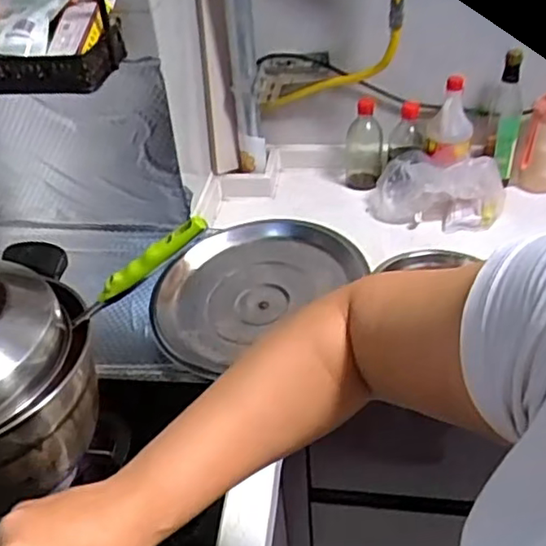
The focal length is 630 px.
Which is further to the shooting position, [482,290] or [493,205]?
[493,205]

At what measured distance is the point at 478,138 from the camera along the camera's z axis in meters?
1.367

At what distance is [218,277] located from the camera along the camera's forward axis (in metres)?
1.197

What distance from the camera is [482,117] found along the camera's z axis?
132.7 centimetres

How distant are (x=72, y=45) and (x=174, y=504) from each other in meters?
0.845

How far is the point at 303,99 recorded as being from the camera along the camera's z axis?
145.3cm

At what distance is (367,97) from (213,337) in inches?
24.64

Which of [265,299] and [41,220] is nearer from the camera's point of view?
[265,299]

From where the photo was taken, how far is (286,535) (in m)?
1.550

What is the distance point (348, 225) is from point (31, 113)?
0.705 meters

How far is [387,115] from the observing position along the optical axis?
1373mm

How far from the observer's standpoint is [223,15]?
4.294 ft

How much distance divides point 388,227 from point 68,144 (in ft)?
2.330

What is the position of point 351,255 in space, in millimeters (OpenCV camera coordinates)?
(135, -29, 1094)

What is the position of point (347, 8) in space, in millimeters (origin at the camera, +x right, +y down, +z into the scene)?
(148, -525, 1262)

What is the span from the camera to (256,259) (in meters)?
1.222

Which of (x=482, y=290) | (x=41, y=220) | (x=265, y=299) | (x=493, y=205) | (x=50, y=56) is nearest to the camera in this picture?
(x=482, y=290)

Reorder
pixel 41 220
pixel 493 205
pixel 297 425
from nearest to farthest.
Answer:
pixel 297 425, pixel 493 205, pixel 41 220

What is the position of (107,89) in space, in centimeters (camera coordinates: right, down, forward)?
(-31.8, -35.3, 122.0)

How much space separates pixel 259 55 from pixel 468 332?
1.222 metres

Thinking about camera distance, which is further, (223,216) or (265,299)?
(223,216)

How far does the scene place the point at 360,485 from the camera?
1.307 m

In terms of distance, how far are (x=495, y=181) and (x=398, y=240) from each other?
0.227 meters
